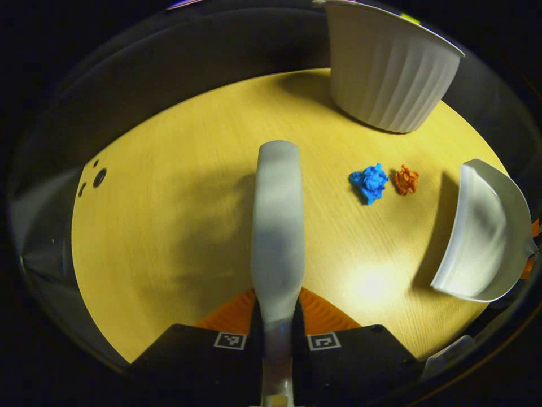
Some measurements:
The scene depth at point (154,269) is 0.17 m.
Weighing point (161,212) against point (267,271) for camera distance, the nearer is point (267,271).
The distance from point (143,157) to point (215,215) is 0.18 m.
Relative to the camera, point (215,215) is deeper than point (333,320) by 0.11 m.
In this image, the depth of point (423,254) is roughly 0.14 m.
The range from the camera to point (143,157) is 0.23 m.
